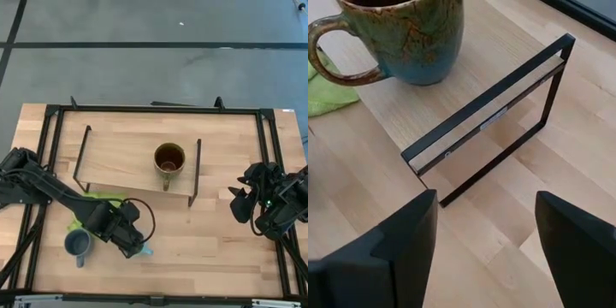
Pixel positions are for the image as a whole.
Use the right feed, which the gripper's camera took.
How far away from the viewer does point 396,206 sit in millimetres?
403

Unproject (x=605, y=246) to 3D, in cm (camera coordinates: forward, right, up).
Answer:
(6.4, 3.3, -2.1)

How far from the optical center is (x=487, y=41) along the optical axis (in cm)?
31.8

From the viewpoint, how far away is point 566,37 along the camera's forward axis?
0.271 metres

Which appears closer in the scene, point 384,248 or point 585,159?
point 384,248

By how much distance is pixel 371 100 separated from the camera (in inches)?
11.84

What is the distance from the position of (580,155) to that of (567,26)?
0.852 ft

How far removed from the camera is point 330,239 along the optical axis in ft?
1.285

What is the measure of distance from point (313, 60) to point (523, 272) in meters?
0.326

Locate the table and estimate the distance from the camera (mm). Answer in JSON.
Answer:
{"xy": [333, 218], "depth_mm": 404}

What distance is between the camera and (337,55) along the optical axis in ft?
1.073

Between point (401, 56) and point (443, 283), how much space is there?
277 millimetres

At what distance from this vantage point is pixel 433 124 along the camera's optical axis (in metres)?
0.280

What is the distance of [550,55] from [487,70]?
6.7 centimetres

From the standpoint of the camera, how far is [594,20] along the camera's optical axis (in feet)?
1.625

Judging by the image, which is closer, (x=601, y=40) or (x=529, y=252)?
(x=529, y=252)

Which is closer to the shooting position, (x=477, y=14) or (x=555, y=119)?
(x=477, y=14)

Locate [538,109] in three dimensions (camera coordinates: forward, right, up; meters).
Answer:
(0.442, 0.122, 0.070)
